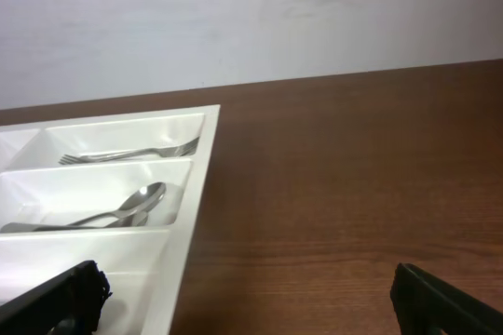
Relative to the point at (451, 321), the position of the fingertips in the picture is higher.
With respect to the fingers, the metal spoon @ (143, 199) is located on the left.
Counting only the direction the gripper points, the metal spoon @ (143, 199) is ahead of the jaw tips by 21.5cm.
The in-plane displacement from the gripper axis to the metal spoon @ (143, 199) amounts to 11.4cm left and 10.0cm down.
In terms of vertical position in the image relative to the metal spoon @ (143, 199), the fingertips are further down.
